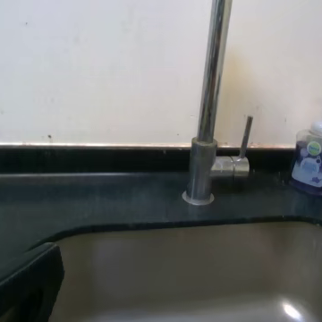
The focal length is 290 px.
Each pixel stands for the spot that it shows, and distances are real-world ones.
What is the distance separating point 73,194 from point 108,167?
0.253 feet

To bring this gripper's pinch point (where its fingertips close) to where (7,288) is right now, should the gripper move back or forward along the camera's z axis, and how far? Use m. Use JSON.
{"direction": "back", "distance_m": 0.020}

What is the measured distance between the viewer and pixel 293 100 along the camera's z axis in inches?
20.14

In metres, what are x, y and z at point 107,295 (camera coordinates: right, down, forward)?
(-0.071, 0.183, 0.409)

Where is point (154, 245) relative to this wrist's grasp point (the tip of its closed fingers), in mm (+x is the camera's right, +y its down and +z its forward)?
(-21, 81, 295)

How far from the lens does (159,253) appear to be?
0.399m

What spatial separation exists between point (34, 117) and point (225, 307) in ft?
1.332

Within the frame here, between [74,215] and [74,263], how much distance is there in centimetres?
6.2

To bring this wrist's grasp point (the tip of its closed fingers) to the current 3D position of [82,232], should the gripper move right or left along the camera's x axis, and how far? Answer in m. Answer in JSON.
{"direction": "left", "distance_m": 0.110}

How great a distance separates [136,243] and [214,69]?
0.803 feet

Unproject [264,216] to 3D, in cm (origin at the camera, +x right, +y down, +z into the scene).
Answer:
(15.0, 8.1, 40.9)

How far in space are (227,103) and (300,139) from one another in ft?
0.468

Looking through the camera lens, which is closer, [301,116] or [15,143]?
[15,143]

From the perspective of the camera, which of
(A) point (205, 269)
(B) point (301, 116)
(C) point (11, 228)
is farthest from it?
(B) point (301, 116)

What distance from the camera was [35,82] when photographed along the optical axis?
0.449 m

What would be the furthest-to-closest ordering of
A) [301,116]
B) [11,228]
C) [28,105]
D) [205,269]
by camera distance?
[301,116] → [28,105] → [205,269] → [11,228]

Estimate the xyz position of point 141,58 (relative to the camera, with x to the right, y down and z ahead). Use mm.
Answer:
(-27, -154, 449)

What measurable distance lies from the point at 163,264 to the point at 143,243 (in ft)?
0.147

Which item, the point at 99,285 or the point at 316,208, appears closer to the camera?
the point at 99,285

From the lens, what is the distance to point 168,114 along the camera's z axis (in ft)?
1.603

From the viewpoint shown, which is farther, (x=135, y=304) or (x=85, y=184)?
(x=85, y=184)

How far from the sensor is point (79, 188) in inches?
18.15

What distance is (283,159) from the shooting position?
537 millimetres

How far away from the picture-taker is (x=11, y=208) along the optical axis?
0.413 m

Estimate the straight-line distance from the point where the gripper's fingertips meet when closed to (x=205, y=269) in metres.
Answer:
0.348

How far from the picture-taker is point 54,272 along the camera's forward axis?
0.099 meters

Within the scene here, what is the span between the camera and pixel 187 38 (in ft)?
1.451
